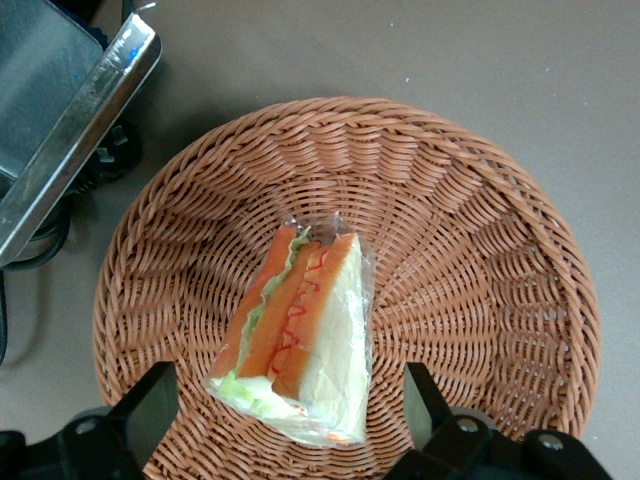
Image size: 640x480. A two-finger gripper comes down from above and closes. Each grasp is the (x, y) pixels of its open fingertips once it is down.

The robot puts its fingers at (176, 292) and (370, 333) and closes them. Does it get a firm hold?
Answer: No

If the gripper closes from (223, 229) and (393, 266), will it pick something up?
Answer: No

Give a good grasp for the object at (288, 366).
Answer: [[185, 345], [375, 388]]

